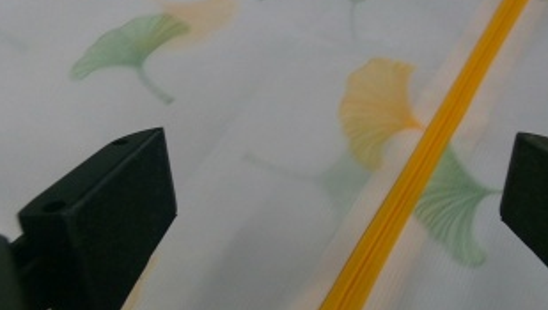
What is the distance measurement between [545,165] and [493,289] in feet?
0.23

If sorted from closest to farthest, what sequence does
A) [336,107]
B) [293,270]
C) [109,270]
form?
[109,270], [293,270], [336,107]

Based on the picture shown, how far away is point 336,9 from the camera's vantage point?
0.19 metres

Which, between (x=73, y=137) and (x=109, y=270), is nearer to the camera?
(x=109, y=270)

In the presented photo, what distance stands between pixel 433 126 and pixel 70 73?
166 mm

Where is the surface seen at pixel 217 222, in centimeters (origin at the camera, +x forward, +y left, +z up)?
(14.8, 2.1, -2.6)

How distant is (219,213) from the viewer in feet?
0.49

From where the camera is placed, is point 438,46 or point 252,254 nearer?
point 252,254

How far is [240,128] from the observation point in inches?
6.53

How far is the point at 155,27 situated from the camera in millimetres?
196

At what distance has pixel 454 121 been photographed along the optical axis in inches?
6.22

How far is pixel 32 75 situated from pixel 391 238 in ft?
0.57

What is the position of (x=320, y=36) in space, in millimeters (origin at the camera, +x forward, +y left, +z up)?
(182, -22, 56)

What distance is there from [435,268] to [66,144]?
15.6 cm

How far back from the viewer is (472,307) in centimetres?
12.6

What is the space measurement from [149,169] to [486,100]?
0.14 m

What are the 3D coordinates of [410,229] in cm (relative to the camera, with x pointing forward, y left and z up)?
(14.0, -5.2, -2.8)

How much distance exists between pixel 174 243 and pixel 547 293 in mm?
134

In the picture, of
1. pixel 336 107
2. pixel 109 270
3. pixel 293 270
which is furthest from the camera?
pixel 336 107

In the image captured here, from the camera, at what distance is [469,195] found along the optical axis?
143 mm

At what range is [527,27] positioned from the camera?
17.7cm

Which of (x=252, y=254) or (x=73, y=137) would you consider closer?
(x=252, y=254)

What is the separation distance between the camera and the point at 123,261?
0.08m
